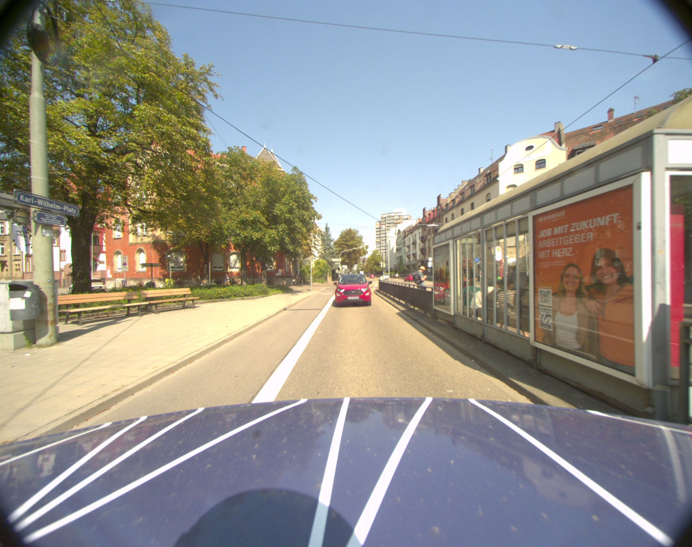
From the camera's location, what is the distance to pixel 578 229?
104 inches

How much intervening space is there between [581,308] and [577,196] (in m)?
1.23

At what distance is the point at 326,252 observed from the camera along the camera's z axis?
5212cm

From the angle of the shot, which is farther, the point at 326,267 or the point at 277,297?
the point at 326,267

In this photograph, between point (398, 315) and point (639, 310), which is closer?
point (639, 310)

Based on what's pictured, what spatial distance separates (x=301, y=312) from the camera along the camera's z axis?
37.0ft

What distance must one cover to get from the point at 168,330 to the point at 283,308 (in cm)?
540

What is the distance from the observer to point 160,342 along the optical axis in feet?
19.3

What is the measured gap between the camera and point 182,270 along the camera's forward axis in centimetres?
2842

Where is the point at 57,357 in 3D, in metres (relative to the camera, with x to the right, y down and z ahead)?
(-5.73, 1.60, 4.80)

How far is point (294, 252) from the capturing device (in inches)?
722

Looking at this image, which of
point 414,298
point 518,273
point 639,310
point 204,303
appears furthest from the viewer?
point 204,303

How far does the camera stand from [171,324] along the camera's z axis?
791 centimetres

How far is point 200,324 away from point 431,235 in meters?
64.5

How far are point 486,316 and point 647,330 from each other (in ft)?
8.43

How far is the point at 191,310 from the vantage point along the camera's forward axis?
10.5 meters

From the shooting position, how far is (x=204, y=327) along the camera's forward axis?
757 cm

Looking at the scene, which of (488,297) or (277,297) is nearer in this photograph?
(488,297)

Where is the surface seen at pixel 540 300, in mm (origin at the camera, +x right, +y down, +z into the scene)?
(2532, 313, 3191)

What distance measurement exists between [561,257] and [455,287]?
3.08 m

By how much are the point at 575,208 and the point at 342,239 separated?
187ft

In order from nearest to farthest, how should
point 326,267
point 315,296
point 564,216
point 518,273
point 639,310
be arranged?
point 639,310 < point 564,216 < point 518,273 < point 315,296 < point 326,267

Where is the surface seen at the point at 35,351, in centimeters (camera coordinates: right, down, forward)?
(-610, 146, 476)
